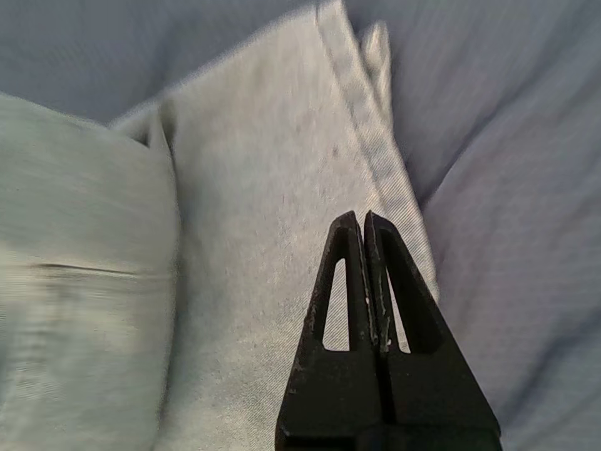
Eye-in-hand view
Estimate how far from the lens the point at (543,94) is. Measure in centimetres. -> 18.8cm
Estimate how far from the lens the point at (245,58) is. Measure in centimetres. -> 22.9cm
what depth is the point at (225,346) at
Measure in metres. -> 0.269m
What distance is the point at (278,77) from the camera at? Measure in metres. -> 0.224m
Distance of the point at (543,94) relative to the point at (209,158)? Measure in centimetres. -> 18.8cm
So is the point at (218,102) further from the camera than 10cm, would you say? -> yes
